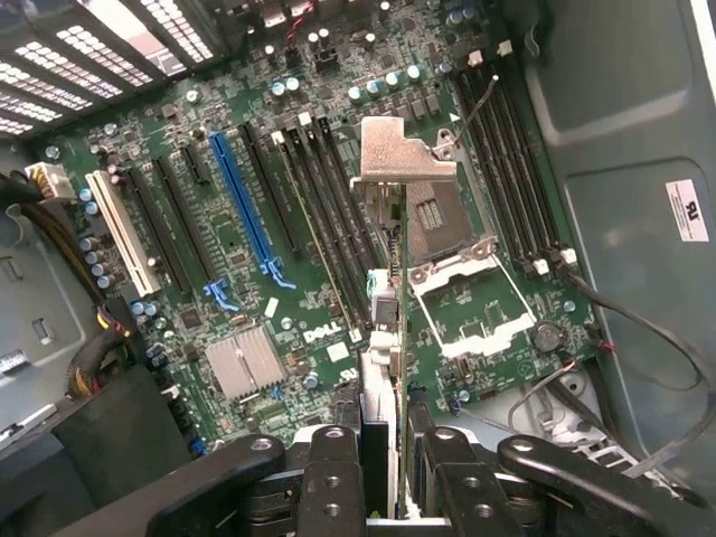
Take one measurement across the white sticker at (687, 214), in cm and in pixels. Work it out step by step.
True size ~ 3.1 cm
Edge pixels: (678, 180), (695, 242)
Size in pixels = sqrt((695 - 678)**2 + (242 - 180)**2) = 64 px
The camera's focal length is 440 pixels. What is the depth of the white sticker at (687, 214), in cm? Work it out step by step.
Distance = focal length * true size / size in pixels = 440 * 3.1 / 64 = 21.3 cm
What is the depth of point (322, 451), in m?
0.100
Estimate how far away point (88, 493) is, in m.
0.201
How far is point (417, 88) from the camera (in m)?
0.294
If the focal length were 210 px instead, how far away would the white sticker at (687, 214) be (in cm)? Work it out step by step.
Distance = focal length * true size / size in pixels = 210 * 3.1 / 64 = 10.2 cm
